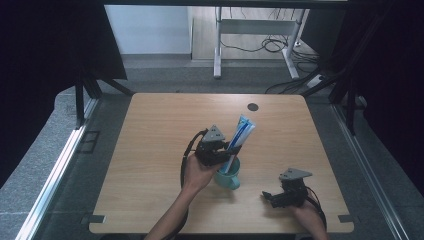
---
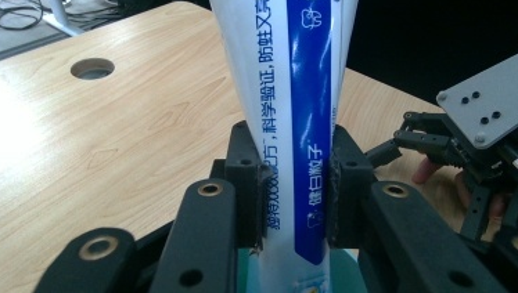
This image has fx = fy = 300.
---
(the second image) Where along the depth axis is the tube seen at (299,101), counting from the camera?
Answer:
82 mm.
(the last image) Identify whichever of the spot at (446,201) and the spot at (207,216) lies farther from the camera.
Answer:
The spot at (446,201).
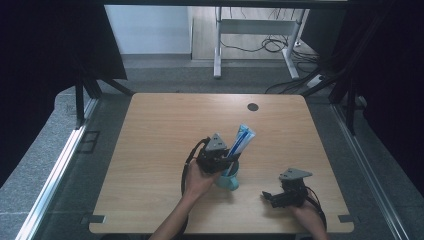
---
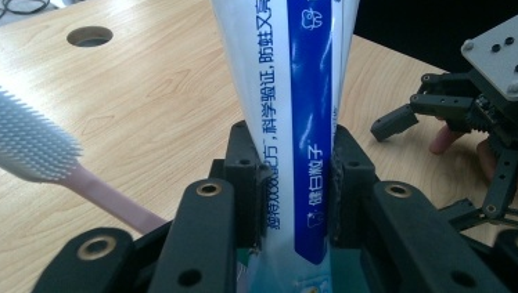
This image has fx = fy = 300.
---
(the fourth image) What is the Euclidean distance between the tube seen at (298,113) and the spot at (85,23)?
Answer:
403 mm.
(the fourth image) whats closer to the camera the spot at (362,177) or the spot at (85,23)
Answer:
The spot at (362,177).
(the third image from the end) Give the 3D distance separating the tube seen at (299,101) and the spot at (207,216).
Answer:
39 mm.
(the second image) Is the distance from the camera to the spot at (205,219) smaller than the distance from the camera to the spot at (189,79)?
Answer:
Yes.
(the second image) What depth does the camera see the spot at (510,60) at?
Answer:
196 mm.
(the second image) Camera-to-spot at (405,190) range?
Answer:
76 mm.
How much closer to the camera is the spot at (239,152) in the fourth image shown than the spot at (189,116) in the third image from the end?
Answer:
251 mm.
